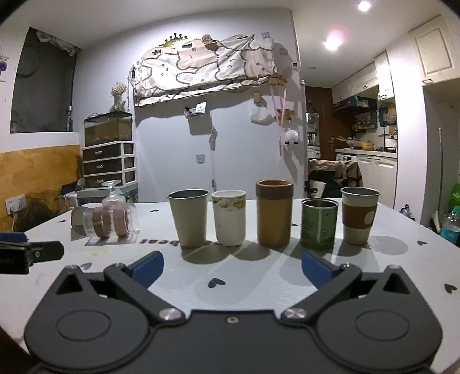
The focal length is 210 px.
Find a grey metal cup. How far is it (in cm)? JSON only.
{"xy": [189, 204], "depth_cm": 38.6}
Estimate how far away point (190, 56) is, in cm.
116.5
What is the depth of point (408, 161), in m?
1.404
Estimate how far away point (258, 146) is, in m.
1.309
